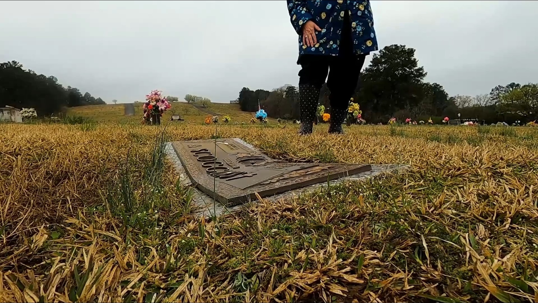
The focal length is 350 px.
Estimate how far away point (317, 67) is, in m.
2.499
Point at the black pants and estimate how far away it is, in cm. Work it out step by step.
Position in the image: (334, 69)
Endpoints: (331, 111), (346, 10)
Apparent size = √((346 − 331)² + (111 − 10)²) = 102 px
True size ≈ 73.4 cm
Depth = focal length × true size / apparent size = 350 × 73.4 / 102 = 251.9 cm
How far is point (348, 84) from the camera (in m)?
2.577
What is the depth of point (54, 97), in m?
3.226
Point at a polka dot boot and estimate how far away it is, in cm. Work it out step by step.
Position in the image: (308, 107)
Endpoints: (305, 134), (309, 84)
Apparent size = √((309 − 305)² + (134 − 84)²) = 50 px
True size ≈ 36.3 cm
Depth = focal length × true size / apparent size = 350 × 36.3 / 50 = 254.1 cm
